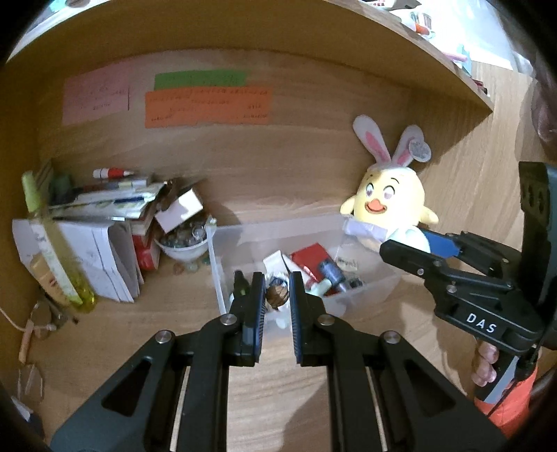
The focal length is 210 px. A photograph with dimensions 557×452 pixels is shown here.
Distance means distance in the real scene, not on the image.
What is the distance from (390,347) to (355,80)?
0.42 metres

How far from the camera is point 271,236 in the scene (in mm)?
341

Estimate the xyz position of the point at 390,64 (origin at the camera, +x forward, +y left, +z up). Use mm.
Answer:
(225, -171, 246)

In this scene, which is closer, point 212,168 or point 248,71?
point 248,71

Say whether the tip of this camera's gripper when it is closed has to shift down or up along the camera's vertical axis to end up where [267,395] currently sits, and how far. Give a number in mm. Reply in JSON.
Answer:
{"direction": "down", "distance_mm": 151}

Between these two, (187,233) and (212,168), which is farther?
(212,168)

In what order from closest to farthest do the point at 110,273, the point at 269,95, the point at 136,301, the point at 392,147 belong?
the point at 110,273 < the point at 136,301 < the point at 269,95 < the point at 392,147

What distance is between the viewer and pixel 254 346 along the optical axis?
6.5cm

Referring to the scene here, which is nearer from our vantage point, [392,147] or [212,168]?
[212,168]

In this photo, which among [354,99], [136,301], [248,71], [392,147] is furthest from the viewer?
[392,147]

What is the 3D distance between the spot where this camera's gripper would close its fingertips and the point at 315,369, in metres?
0.17

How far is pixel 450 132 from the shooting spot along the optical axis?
283mm

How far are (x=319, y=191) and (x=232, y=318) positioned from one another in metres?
0.39

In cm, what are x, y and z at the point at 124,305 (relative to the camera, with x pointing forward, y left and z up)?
(24.0, 22.6, -11.9)

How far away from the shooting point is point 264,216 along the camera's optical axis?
1.419 feet

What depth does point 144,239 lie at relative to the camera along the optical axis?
0.27m

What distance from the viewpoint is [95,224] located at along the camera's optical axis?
0.18m

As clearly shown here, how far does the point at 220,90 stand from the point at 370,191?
1.049 ft

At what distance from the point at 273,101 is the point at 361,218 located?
0.881 feet

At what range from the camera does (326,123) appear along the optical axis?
0.36 m

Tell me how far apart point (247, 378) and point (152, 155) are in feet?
1.16

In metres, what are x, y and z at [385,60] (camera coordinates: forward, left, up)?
(0.214, -0.157, 0.241)

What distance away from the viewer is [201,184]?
0.36 m

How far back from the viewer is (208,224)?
334 millimetres

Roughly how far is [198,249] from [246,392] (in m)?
0.21

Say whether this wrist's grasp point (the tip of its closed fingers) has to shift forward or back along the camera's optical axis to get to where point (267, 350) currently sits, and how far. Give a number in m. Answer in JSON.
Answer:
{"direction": "forward", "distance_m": 0.098}

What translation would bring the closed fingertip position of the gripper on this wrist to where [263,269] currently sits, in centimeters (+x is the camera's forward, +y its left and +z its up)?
(21.3, 2.4, -3.8)
